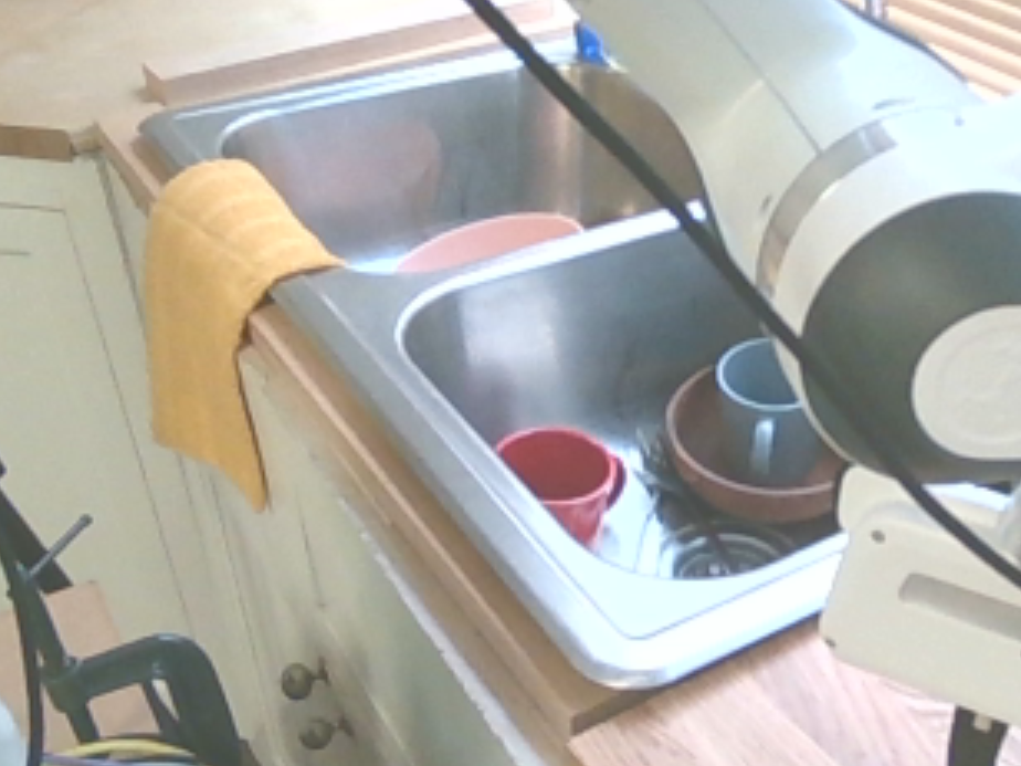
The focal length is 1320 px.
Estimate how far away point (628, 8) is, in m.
0.388
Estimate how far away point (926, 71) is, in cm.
39.4
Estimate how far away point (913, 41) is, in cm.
42.7
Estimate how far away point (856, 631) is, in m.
0.487
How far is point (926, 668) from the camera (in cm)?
47.9
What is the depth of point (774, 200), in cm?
37.1
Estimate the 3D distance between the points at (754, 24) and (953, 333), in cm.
13.5
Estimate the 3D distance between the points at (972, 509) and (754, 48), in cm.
17.2
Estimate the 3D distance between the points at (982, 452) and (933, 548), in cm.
12.0
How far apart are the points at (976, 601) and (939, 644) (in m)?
0.023
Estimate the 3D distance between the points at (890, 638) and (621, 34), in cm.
23.3
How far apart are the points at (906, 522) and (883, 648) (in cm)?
5.6
